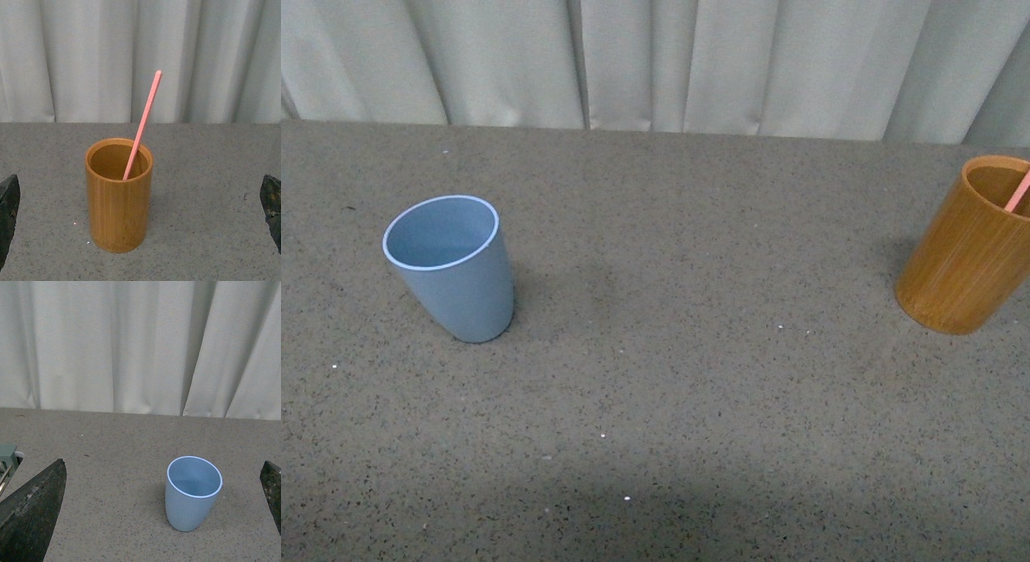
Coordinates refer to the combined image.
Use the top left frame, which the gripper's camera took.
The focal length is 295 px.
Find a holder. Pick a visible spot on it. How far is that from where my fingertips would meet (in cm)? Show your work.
Where the fingertips would meet: pixel (133, 182), depth ≈ 10.0 cm
Holder: pixel (118, 198), depth ≈ 33.2 cm
Ahead = object depth − fingertip depth = 33.2 − 10.0 = 23.2 cm
Right of the fingertips ≈ 0.2 cm
Down from the fingertips ≈ 7.0 cm
Total distance = √(ahead² + right² + down²) = √(23.2² + 0.2² + 7.0²) = 24.2 cm
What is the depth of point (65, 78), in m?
0.630
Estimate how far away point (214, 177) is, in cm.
51.1
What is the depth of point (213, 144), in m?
0.593
